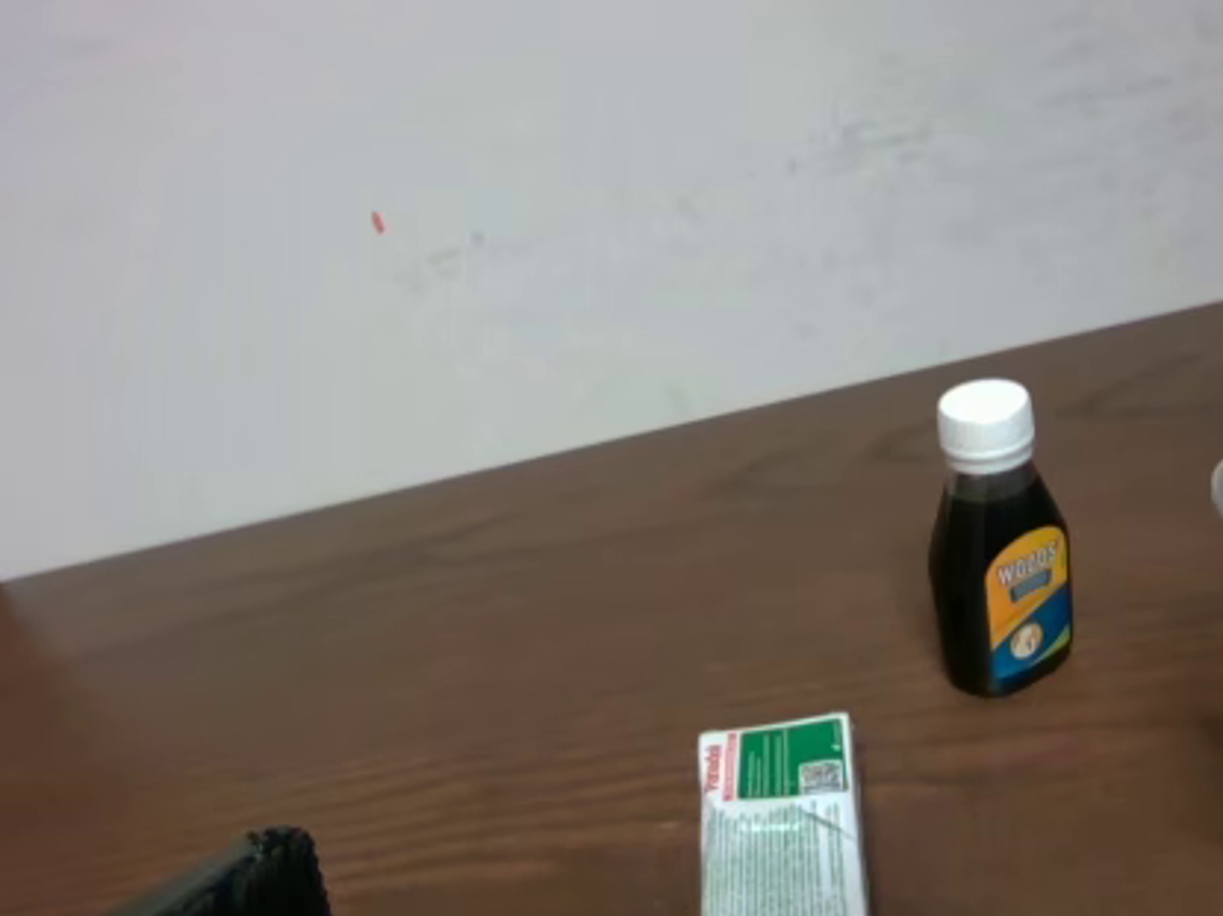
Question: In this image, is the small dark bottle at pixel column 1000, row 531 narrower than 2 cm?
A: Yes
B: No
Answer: B: No

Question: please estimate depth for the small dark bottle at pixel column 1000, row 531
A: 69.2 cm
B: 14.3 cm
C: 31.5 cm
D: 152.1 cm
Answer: C: 31.5 cm

